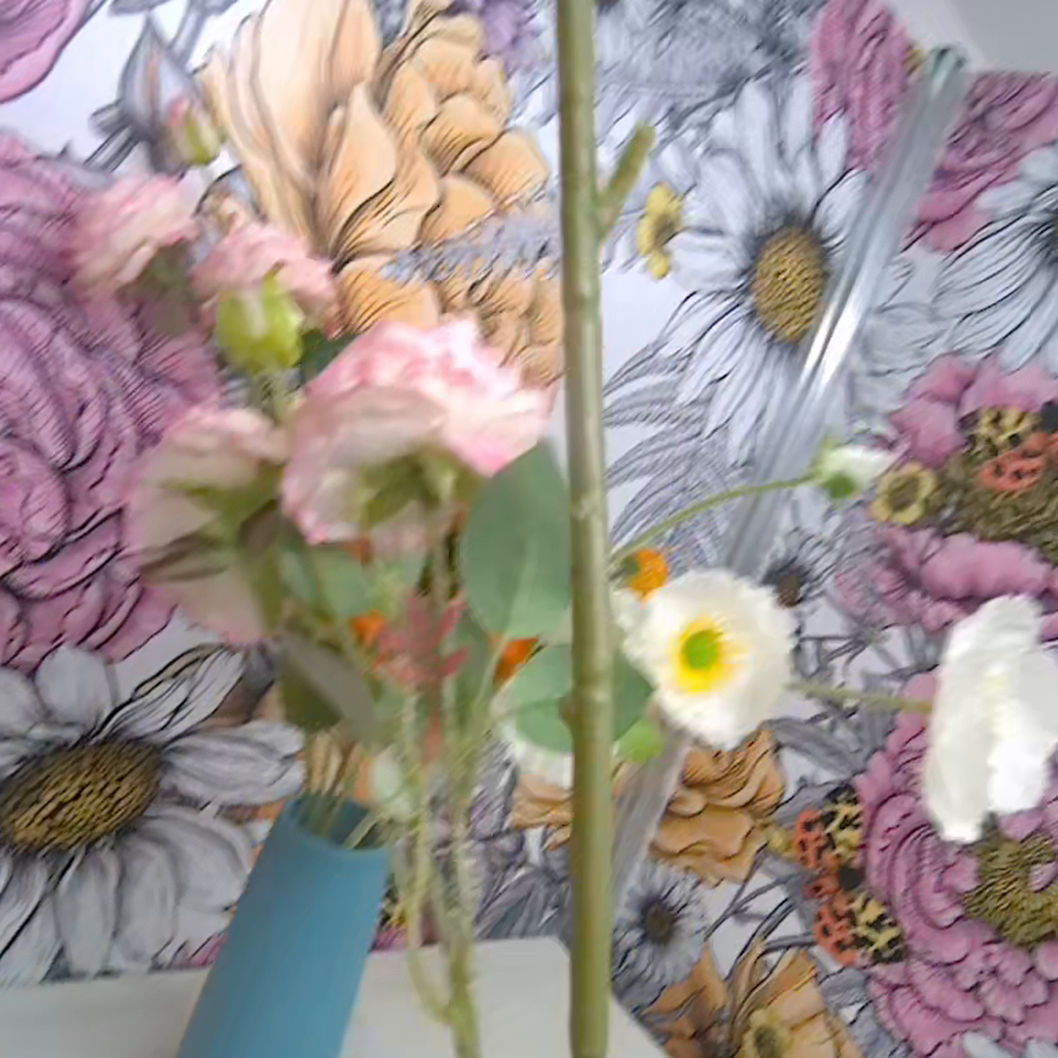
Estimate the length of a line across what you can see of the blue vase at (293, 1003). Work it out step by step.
True size ≈ 8.4 cm
Opposite edges: (211, 971), (346, 1024)
Size in the image = √((346 − 211)² + (1024 − 971)²) = 145 px
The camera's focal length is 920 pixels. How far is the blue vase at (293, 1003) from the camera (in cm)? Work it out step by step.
Depth = focal length × true size / size in the image = 920 × 8.4 / 145 = 53.3 cm
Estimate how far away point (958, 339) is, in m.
0.886
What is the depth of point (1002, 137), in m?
0.889
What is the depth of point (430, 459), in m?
0.257
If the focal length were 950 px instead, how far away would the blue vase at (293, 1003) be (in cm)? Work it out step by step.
Depth = focal length × true size / size in the image = 950 × 8.4 / 145 = 55.0 cm
